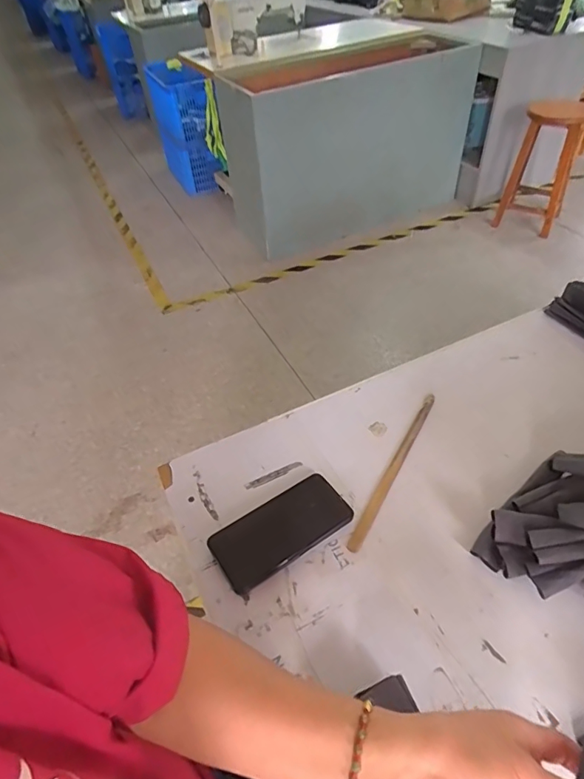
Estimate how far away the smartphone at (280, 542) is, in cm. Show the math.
Edges: (222, 572), (337, 491)
Physical size parallel to the image plane ~ 16.6 cm
Size in pixels = sqrt((337 - 222)**2 + (572 - 491)**2) = 141 px
Focal length ~ 460 px
Distance from the camera = focal length * physical size / size in pixels = 460 * 16.6 / 141 = 54.2 cm
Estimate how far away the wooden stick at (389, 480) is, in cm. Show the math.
Edges: (431, 394), (349, 552)
Physical size parallel to the image plane ~ 23.2 cm
Size in pixels = sqrt((431 - 349)**2 + (552 - 394)**2) = 178 px
Distance from the camera = focal length * physical size / size in pixels = 460 * 23.2 / 178 = 60.0 cm
